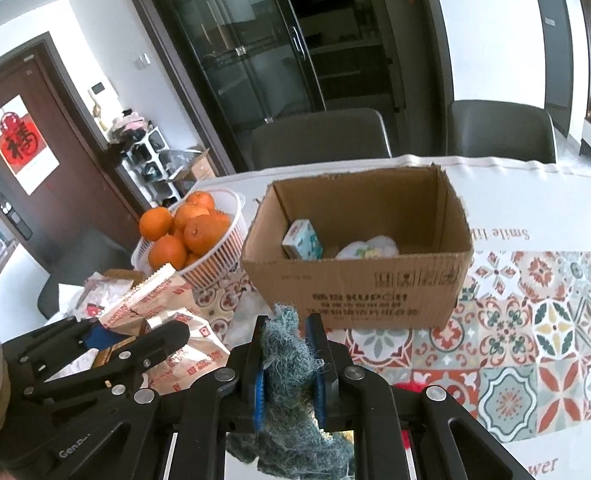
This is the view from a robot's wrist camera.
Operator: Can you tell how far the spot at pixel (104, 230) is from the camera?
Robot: About 163.8cm from the camera.
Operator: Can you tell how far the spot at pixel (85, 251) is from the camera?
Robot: About 67.9cm from the camera.
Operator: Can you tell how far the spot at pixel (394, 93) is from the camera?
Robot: About 136.8cm from the camera.
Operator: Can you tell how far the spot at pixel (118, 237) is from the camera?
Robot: About 177.0cm from the camera.
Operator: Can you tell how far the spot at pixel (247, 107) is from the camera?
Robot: About 152.9cm from the camera.
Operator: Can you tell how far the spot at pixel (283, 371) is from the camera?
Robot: About 8.2cm from the camera.
